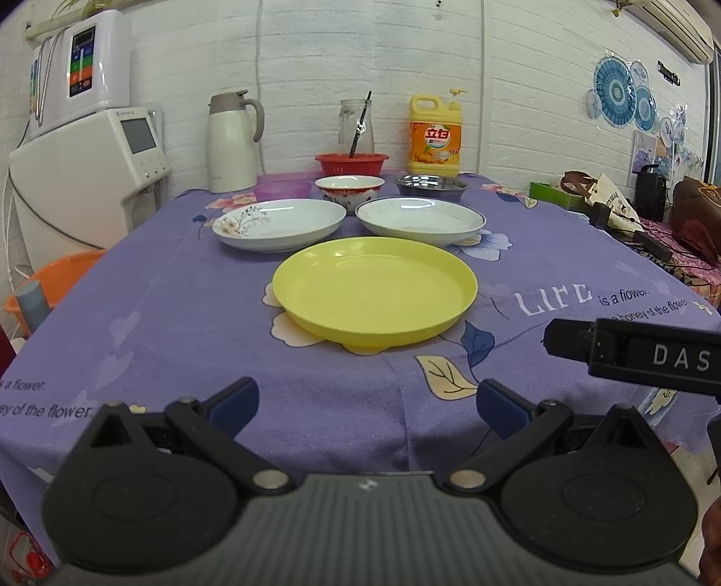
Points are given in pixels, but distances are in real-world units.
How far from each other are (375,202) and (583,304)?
322mm

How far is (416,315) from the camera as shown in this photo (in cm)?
27.1

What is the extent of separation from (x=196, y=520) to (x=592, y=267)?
0.464 meters

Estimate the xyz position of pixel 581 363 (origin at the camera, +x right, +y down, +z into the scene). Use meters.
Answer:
(0.160, 0.049, 0.217)

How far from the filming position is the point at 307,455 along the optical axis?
0.162 meters

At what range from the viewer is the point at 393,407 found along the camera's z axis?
0.188 m

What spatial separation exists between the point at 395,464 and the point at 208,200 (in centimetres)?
68.3

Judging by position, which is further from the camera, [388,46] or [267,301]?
[388,46]

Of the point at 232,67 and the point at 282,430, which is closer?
the point at 282,430

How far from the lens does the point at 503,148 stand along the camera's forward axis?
966mm

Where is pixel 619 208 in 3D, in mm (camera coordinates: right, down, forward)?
(839, -310, 879)

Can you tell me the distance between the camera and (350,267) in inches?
13.61

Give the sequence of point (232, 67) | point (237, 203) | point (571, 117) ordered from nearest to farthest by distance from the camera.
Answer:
point (237, 203) < point (232, 67) < point (571, 117)

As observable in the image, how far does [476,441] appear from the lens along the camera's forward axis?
0.571ft

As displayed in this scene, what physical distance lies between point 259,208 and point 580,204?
926 millimetres

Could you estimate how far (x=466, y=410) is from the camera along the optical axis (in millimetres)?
185

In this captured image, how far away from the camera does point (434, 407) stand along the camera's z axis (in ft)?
0.616
